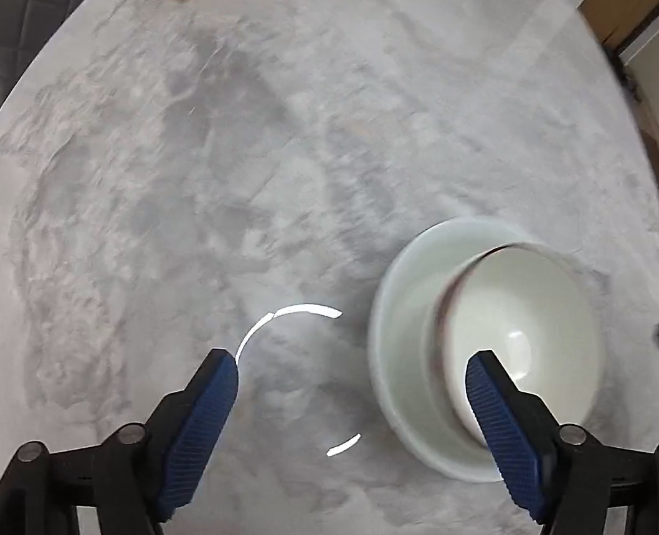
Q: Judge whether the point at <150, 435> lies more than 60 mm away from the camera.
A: Yep.
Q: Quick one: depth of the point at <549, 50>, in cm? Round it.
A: Roughly 49 cm.
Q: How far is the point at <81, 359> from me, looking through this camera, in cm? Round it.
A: Looks like 22 cm.
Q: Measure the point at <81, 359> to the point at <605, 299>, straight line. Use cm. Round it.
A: Around 48 cm, point to point.
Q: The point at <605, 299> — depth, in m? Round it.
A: The point at <605, 299> sits about 0.33 m away.
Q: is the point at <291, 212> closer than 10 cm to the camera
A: Nope.
